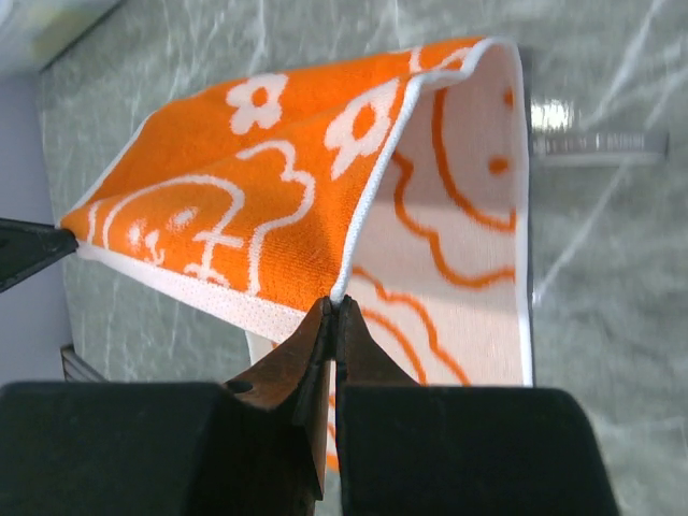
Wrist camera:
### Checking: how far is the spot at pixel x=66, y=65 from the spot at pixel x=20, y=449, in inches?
24.5

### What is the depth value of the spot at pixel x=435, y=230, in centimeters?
25.2

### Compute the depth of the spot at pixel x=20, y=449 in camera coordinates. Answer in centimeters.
3.1

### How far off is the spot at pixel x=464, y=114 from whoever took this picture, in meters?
0.228

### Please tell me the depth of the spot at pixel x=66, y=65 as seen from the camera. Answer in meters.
0.505

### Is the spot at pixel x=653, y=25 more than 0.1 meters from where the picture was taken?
Yes.

